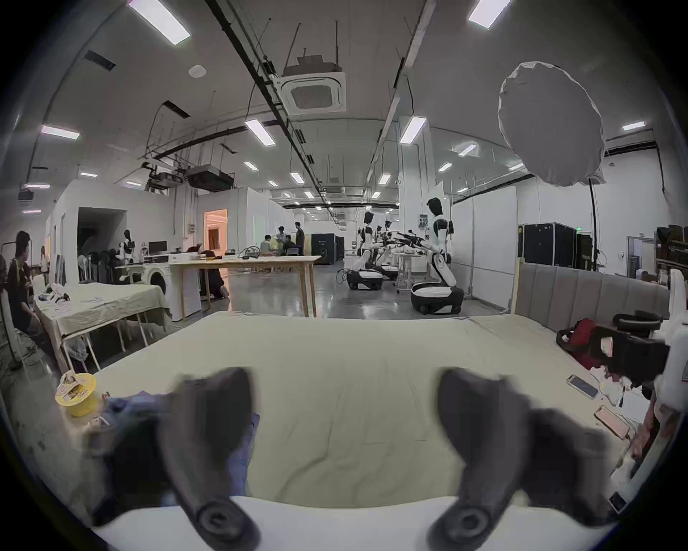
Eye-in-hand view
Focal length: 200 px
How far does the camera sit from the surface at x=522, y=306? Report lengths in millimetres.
Somewhere near 972 millimetres.
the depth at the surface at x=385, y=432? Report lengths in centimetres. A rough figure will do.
I'd say 36 centimetres.
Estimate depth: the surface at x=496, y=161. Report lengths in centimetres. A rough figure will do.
Approximately 595 centimetres.
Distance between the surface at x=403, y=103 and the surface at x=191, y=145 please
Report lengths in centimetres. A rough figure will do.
Estimated: 581 centimetres.
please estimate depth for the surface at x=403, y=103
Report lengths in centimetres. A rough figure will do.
That's 423 centimetres.
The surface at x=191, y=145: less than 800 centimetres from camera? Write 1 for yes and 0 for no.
1
